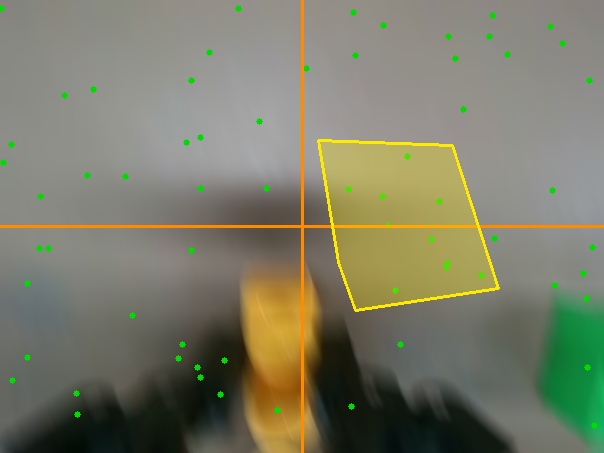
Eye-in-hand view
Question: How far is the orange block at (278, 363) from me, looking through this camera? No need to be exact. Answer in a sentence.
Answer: It's about 5 inches away.

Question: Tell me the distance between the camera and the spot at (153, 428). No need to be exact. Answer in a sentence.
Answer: The depth is 3 inches.

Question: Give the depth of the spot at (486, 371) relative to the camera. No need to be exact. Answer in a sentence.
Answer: The depth is 8 inches.

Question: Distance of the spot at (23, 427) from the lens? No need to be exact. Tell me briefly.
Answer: Around 7 inches.

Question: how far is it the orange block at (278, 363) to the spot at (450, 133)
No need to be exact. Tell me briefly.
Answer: ~6 inches

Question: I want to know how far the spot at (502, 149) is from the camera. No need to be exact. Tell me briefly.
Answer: Maybe 8 inches.

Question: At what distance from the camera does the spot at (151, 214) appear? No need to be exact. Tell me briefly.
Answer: Roughly 7 inches.

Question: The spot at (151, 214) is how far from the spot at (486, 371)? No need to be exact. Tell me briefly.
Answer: Somewhere around 8 inches.

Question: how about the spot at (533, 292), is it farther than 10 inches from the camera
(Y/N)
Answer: N

